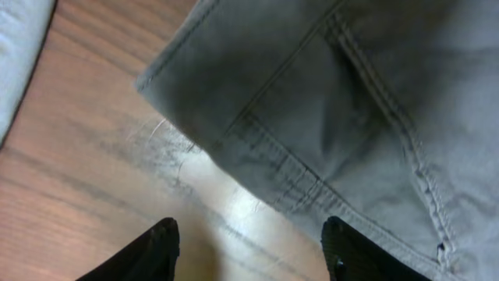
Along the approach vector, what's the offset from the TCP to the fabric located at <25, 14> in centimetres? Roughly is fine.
5 cm.
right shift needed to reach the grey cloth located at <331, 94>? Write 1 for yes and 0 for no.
1
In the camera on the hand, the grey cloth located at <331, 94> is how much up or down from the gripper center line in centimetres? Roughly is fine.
4 cm up.
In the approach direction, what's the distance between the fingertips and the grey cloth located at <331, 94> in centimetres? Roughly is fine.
4 cm.
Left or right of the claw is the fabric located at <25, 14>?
Left.
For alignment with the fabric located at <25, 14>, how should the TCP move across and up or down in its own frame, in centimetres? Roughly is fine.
10 cm left / 7 cm up.
